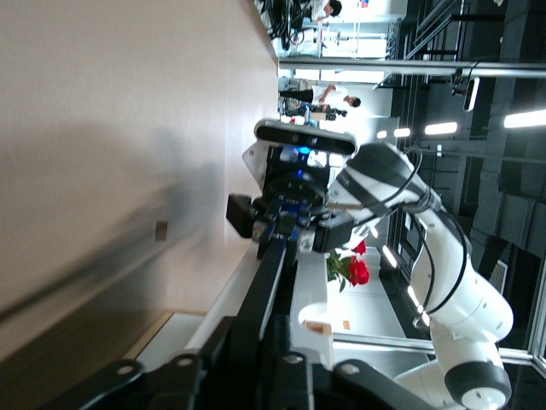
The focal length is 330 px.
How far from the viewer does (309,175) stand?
0.336 metres

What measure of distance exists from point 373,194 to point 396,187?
0.113 ft

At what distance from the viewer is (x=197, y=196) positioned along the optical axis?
0.511 m

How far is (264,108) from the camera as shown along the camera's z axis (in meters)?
1.113

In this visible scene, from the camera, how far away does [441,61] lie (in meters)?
1.240

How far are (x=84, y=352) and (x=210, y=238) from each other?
33.3cm

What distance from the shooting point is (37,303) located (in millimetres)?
217

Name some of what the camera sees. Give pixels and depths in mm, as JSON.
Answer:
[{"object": "handle", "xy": [271, 283], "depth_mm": 181}, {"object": "white panel", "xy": [309, 302], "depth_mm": 226}]

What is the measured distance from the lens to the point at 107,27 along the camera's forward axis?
0.890 ft

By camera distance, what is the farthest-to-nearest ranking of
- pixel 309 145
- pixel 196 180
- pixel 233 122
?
1. pixel 233 122
2. pixel 196 180
3. pixel 309 145

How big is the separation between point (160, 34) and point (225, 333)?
1.130 feet

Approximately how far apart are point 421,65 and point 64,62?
1308 mm

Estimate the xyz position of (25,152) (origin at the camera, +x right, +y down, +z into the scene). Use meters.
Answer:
(-0.154, -0.034, 0.201)

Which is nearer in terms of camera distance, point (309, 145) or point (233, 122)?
point (309, 145)

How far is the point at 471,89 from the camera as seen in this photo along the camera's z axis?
47.95 inches

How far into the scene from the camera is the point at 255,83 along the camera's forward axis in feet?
2.991

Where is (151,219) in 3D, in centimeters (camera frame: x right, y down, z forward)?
(-13.8, 1.2, 36.7)
